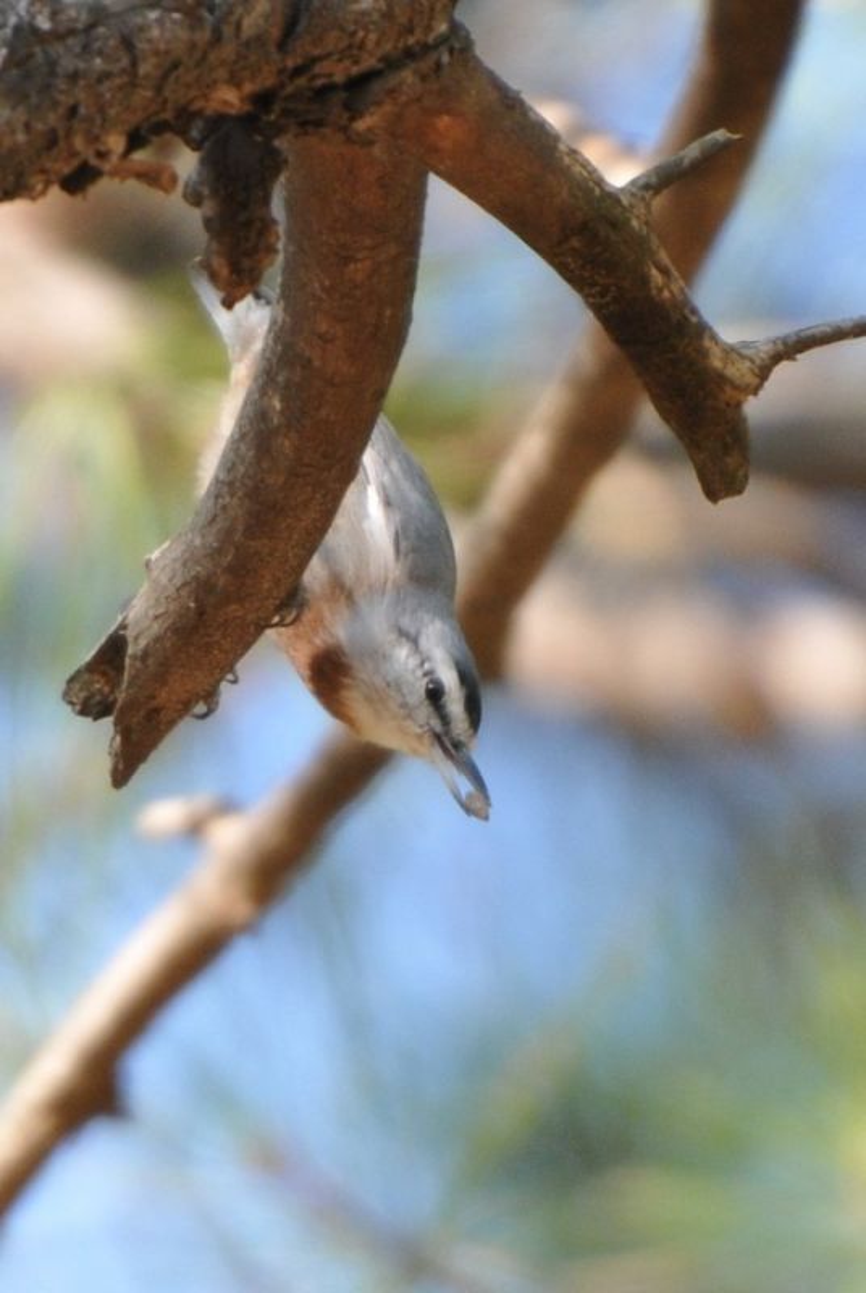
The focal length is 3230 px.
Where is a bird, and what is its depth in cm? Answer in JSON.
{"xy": [370, 590], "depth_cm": 61.5}
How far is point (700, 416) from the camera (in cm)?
45.6
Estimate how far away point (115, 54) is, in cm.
38.5
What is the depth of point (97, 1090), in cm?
70.7
